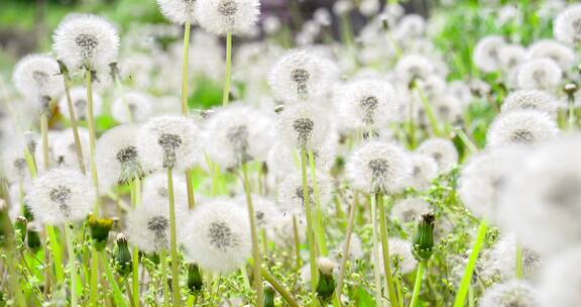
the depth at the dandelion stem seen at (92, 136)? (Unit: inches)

28 in.

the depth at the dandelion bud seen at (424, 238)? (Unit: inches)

25 in.

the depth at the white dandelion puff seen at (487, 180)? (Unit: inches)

21 in.

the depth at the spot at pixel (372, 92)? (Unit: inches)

28 in.

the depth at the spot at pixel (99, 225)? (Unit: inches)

24 in.

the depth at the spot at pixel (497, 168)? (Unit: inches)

21 in.

